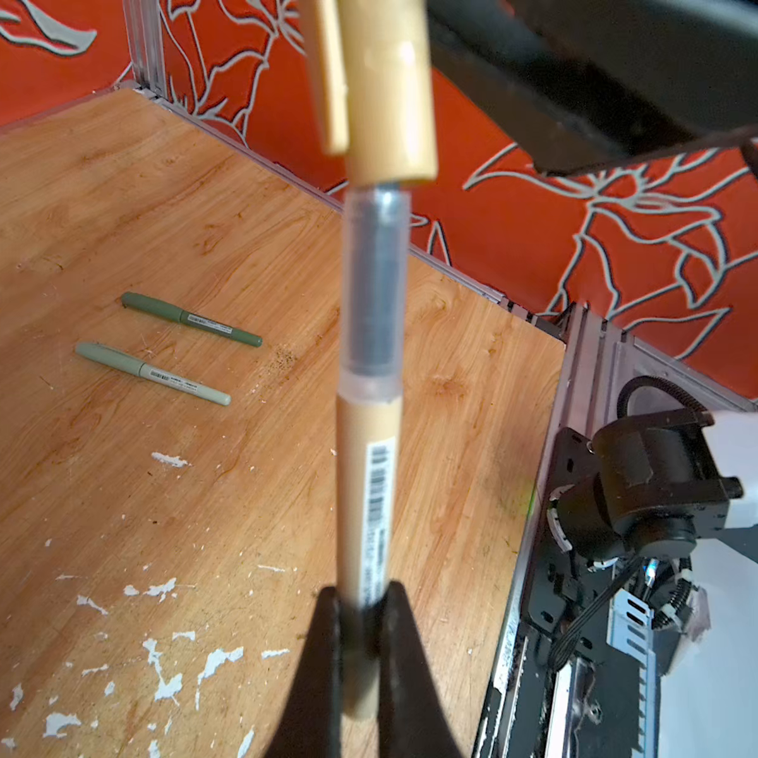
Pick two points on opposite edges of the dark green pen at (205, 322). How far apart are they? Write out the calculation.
Physical size: about 14.2 cm
Opposite edges: (121, 296), (262, 340)
Apparent size = sqrt((262 - 121)^2 + (340 - 296)^2) = 148 px
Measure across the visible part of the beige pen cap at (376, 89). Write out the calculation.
Physical size: about 1.6 cm
Opposite edges: (312, 94), (431, 86)
Apparent size = sqrt((431 - 312)^2 + (94 - 86)^2) = 119 px
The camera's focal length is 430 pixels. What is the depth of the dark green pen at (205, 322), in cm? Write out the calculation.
Depth = focal length * physical size / apparent size = 430 * 14.2 / 148 = 41.3 cm
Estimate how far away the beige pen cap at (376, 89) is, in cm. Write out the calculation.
Depth = focal length * physical size / apparent size = 430 * 1.6 / 119 = 5.8 cm
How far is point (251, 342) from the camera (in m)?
0.425
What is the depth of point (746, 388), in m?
0.568
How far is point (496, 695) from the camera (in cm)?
31.5
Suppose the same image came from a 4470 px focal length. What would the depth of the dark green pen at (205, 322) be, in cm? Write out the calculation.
Depth = focal length * physical size / apparent size = 4470 * 14.2 / 148 = 428.9 cm
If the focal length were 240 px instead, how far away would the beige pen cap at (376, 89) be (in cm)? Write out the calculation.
Depth = focal length * physical size / apparent size = 240 * 1.6 / 119 = 3.2 cm
